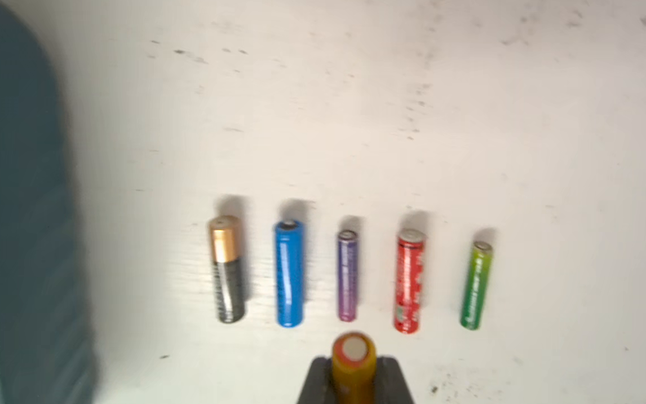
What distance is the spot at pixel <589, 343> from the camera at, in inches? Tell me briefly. The spot at pixel <589, 343> sits about 8.2 inches away.
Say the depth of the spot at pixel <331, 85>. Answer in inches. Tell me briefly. 6.4 inches from the camera.
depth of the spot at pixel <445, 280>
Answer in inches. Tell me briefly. Maybe 7.7 inches.
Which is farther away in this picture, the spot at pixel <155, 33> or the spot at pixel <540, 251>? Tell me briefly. The spot at pixel <540, 251> is the more distant one.
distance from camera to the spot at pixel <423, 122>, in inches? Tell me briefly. About 6.6 inches.
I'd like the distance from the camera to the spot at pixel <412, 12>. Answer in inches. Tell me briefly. Looks like 5.9 inches.
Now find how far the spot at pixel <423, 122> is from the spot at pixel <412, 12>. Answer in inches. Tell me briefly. Around 1.7 inches.
